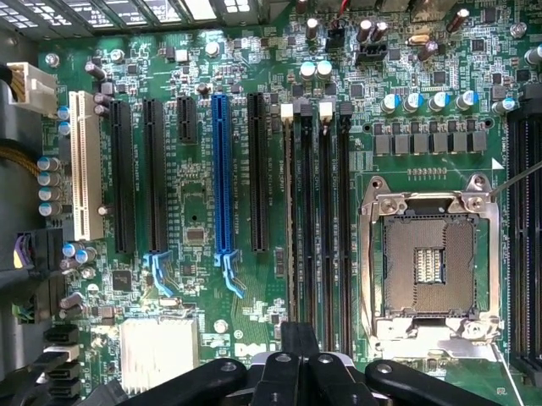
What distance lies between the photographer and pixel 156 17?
18.7cm

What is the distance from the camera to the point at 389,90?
0.190 meters

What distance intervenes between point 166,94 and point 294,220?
0.108 metres

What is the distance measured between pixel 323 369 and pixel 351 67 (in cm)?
16.3

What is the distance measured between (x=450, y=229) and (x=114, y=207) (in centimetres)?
19.4

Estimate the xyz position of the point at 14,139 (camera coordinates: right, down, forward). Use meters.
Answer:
(-0.153, -0.041, 0.197)

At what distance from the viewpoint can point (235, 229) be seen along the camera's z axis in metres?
0.200

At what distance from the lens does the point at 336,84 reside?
0.192 metres

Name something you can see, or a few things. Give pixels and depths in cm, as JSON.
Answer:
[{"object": "CPU socket", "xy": [428, 262], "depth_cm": 18.9}, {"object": "motherboard", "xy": [202, 211], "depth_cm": 20.1}]

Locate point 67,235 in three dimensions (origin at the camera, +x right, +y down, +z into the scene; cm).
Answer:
(-12.5, 1.8, 20.3)

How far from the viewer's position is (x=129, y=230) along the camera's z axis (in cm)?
19.8

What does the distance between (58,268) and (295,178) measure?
153 millimetres

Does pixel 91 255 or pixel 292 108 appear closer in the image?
pixel 292 108

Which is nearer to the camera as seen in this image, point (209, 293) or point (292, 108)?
point (292, 108)

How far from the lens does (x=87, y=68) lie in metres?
0.191

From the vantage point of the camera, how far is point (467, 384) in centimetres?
19.1

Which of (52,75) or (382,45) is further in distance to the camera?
(52,75)

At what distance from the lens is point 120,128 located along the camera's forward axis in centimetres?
19.3
